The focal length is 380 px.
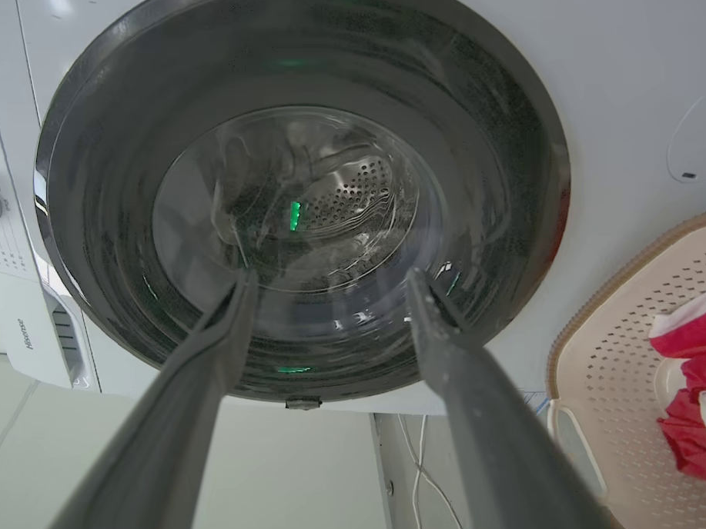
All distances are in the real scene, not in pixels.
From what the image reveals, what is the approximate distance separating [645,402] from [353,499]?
101.3 cm

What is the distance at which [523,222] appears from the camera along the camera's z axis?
0.356 metres

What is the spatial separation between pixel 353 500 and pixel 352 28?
1.360m

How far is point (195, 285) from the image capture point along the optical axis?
422 mm

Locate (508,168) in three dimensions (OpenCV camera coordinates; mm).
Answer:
(129, -81, 324)

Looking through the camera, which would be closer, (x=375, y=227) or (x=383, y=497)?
(x=375, y=227)

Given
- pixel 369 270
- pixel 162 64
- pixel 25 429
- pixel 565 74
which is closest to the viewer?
pixel 162 64

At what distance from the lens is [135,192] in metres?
0.312

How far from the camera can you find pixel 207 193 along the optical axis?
1.166 feet

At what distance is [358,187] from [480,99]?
143 millimetres

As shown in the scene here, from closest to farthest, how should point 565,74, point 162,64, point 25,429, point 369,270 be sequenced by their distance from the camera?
point 162,64
point 565,74
point 369,270
point 25,429

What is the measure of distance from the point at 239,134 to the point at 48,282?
0.948 ft

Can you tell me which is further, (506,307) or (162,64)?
(506,307)

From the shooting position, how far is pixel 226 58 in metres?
0.247

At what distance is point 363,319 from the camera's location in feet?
1.620

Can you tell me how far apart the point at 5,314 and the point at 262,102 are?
1.353 ft

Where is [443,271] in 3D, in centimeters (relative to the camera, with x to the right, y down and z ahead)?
(9.5, 0.8, 41.4)

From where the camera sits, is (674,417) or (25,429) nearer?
(674,417)

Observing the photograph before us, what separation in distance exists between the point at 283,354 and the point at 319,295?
0.091 meters

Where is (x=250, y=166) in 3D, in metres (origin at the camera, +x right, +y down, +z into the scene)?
(-0.097, -0.093, 0.350)

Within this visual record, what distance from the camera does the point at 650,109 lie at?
1.220ft

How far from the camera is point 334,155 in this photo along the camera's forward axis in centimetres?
34.9

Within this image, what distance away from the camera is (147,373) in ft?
1.520
